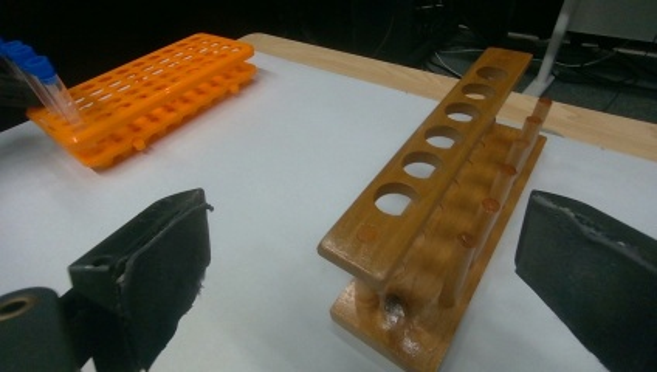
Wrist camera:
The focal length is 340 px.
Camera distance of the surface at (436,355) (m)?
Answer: 0.180 m
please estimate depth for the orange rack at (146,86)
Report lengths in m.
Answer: 0.390 m
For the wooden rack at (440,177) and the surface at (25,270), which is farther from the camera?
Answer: the surface at (25,270)
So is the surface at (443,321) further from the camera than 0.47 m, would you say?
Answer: no
